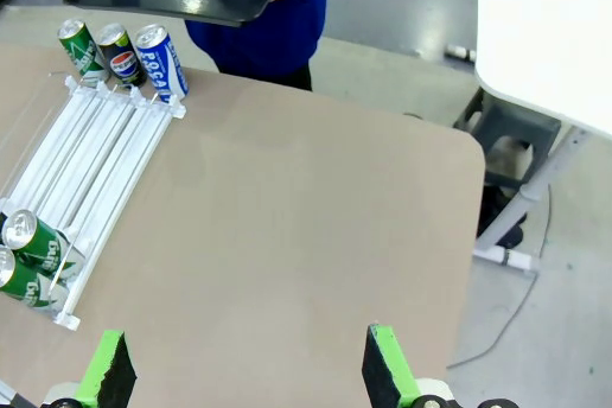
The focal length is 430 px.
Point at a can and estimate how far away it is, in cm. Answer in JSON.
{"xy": [154, 45], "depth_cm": 58.1}
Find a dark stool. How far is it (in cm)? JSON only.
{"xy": [531, 128], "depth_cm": 116.0}
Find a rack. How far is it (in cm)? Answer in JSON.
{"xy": [81, 173], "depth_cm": 64.4}
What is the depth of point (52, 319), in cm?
54.8
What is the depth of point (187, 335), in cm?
52.3
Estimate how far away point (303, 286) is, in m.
0.536
